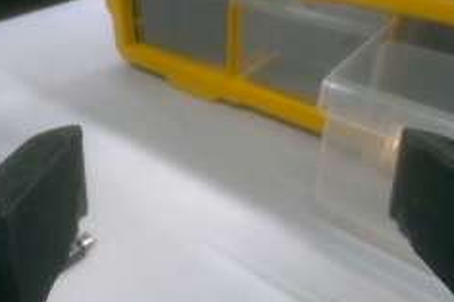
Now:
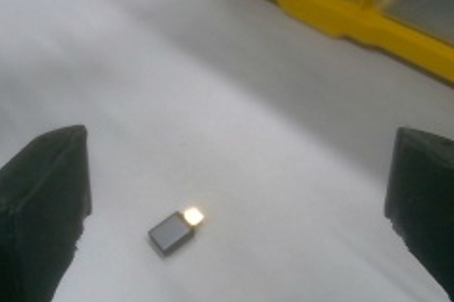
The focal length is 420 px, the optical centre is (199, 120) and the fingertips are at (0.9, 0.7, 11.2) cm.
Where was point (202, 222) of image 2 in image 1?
[92, 242]
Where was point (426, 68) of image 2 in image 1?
[283, 118]
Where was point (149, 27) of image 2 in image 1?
[56, 101]
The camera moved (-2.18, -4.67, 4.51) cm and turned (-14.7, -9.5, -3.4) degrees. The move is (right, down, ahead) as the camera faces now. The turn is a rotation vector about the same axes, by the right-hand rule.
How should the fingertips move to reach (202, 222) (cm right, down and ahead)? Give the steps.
Match in image 1: (92, 242)
Lens distortion: small
With the camera's turn undone = (92, 242) rotated by (14.7, 9.5, 3.4) degrees = (163, 125)
Shift in y = 125 - 222 = -97 px
Pixels from centre = 125 - 120 = 5 px
Depth = (focal length * move down - pixels from centre * move ahead) / shift = (420 * (-4.67) - 5 * 4.51) / (-97) = (-1961.4 - 22.55) / (-97) = -1983.95 / (-97) = 20.5 cm
Right of the camera = (x - centre x) * depth / focal length = (202 - 199) * 20.5 / 420 = 0.1 cm
Down from the camera = (y - centre y) * depth / focal length = (222 - 120) * 20.5 / 420 = 5.0 cm
From the fingertips = (right, down, depth) - fingertips = (0.1, 5.0, 20.5) - (0.9, 0.7, 11.2) = (-0.8, 4.3, 9.3) cm
Is that point where the fingertips would close? no
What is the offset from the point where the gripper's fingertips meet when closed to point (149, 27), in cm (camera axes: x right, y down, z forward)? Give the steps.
Match in image 1: (56, 101)
Lens distortion: small
With the camera's turn undone = (56, 101) rotated by (14.7, 9.5, 3.4) degrees = (130, -14)
Shift in y = -14 - 27 = -41 px
Pixels from centre = -14 - 120 = -134 px
Depth = (focal length * move down - pixels from centre * move ahead) / shift = (420 * (-4.67) - (-134) * 4.51) / (-41) = (-1961.4 - (-604.34)) / (-41) = -1357.06 / (-41) = 33.1 cm
Right of the camera = (x - centre x) * depth / focal length = (149 - 199) * 33.1 / 420 = -3.9 cm
Down from the camera = (y - centre y) * depth / focal length = (27 - 120) * 33.1 / 420 = -7.3 cm
From the fingertips = (right, down, depth) - fingertips = (-3.9, -7.3, 33.1) - (0.9, 0.7, 11.2) = (-4.8, -8.0, 21.9) cm
Is that point where the fingertips would close? no
